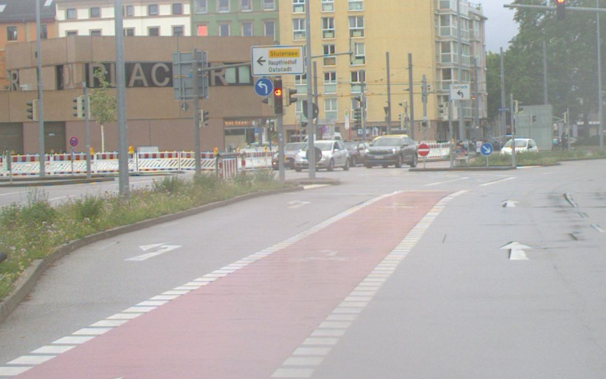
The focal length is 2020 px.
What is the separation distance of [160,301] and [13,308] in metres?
2.22

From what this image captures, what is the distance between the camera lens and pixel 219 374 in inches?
524

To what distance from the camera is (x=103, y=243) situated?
30.2m

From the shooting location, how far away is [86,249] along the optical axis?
2830 centimetres

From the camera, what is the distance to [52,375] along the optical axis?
43.2 ft

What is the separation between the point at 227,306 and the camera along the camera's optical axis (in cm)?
1880

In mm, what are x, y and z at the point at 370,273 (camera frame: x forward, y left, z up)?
(23558, -783, -974)

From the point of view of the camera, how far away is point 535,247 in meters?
29.0

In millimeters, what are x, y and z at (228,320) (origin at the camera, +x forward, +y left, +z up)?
(17337, 636, -1113)

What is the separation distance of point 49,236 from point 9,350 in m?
11.4

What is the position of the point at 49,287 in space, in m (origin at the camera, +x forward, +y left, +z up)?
(20.94, 2.60, -1.00)

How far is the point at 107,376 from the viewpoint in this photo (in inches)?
516

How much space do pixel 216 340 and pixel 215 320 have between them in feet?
5.75

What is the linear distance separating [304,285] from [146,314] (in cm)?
375

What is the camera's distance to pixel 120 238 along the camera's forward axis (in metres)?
32.1

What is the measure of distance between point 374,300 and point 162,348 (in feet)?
15.7

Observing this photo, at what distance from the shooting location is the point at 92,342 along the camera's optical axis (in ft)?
51.1
